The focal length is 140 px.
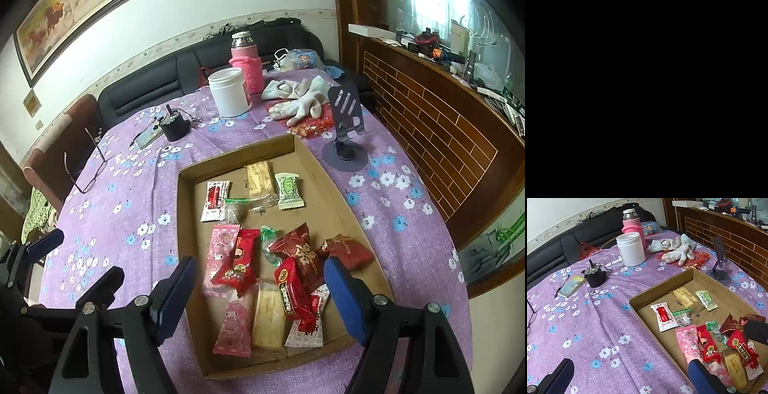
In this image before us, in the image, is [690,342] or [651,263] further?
[651,263]

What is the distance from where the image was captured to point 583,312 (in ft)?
1.12

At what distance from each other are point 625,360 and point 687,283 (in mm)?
260

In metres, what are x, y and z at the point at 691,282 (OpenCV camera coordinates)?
(0.123, -0.041, 0.376)

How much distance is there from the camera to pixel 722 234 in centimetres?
86.7

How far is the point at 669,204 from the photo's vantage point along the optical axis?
1.37 metres

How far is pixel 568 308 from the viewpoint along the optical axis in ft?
1.25

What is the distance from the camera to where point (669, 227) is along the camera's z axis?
159.0 centimetres

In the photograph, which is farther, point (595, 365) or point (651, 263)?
point (651, 263)

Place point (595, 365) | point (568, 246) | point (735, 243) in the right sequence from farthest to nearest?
point (568, 246), point (735, 243), point (595, 365)

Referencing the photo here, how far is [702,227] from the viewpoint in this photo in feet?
3.42

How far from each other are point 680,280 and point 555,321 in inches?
14.96

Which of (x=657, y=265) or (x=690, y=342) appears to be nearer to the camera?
(x=690, y=342)

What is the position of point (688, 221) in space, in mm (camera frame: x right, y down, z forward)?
(420, -753, 1193)

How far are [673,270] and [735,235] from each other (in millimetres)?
737

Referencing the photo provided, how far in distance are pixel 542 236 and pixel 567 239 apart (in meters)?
0.41

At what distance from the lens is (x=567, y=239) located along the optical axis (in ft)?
3.88

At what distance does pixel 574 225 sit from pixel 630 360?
1.65 metres

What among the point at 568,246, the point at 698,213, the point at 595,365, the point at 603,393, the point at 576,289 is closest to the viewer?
the point at 603,393

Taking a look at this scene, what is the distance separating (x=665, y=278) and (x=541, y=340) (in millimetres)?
408

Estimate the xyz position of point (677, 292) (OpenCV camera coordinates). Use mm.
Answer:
(74, -10, 335)

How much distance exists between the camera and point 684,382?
0.626ft

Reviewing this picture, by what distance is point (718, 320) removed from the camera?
27.1cm
